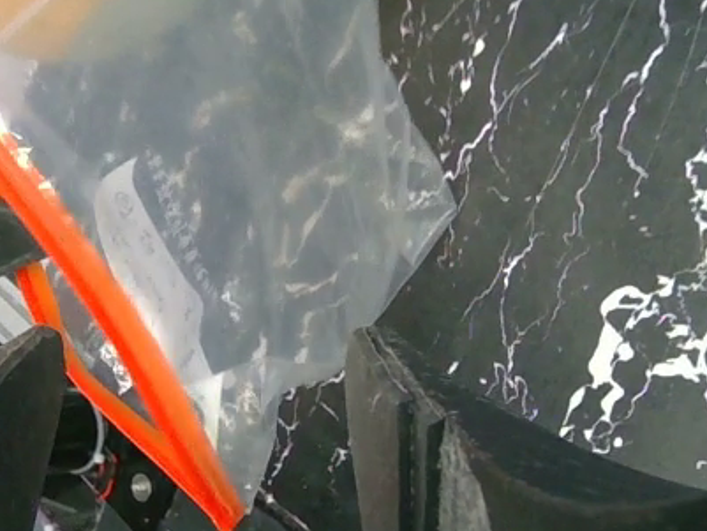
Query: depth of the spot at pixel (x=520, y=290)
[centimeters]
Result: Approximately 42cm.
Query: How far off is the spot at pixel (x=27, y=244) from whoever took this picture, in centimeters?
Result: Approximately 26cm.
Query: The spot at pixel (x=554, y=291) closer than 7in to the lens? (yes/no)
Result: No.
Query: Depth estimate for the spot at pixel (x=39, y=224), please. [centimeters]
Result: Approximately 21cm.
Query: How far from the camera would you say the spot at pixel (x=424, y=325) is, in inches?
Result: Approximately 18in.
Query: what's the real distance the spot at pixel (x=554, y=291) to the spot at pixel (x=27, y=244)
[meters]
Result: Approximately 0.27m.
